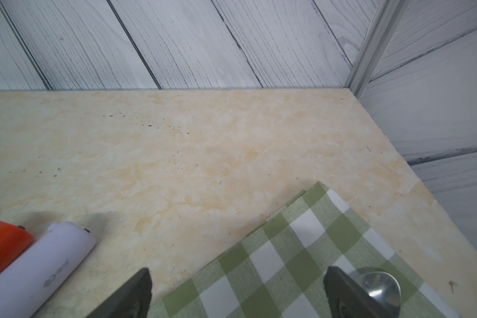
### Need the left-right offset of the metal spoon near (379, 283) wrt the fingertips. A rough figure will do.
Something like 11 centimeters to the right.

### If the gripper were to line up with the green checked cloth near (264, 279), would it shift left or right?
Right.

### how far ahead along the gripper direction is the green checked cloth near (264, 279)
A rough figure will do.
Around 3 centimeters to go.

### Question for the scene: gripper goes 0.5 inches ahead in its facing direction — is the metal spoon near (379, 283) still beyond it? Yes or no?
Yes

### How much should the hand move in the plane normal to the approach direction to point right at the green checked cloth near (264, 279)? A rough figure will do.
The gripper should go 2 centimeters to the right and 5 centimeters down.

